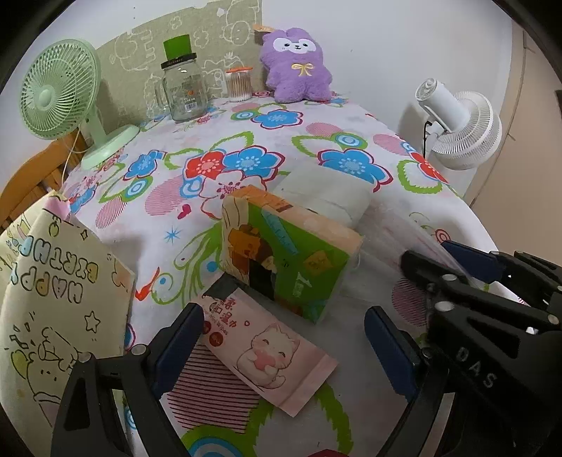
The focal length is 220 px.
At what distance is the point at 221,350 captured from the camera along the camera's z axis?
0.348 feet

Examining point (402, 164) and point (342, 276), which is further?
point (402, 164)

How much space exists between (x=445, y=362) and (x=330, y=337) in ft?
0.235

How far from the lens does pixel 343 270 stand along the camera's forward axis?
0.093 metres

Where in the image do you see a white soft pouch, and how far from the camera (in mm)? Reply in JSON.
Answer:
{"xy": [327, 196], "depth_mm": 149}

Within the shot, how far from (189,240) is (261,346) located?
0.343ft

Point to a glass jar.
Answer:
(182, 90)

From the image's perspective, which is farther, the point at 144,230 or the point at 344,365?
the point at 144,230

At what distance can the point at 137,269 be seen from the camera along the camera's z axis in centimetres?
15.0

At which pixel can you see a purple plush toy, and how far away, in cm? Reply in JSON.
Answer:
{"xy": [299, 66], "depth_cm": 31.5}

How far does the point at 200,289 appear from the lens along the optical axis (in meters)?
0.139

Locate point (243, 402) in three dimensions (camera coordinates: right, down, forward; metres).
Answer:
(-0.022, 0.087, 0.096)

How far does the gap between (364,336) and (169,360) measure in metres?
0.105

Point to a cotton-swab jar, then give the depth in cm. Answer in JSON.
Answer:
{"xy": [238, 85], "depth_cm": 36.7}

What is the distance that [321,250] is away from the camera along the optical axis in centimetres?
9.4

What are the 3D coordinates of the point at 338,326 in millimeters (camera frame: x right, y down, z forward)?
(33, 48, 120)

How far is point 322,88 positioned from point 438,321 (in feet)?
1.471

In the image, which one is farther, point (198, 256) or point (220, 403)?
point (198, 256)

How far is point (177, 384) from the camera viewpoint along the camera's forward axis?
0.100 m

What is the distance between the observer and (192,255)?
0.512 ft

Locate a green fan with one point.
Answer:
[59,95]

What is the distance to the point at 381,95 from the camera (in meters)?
0.491
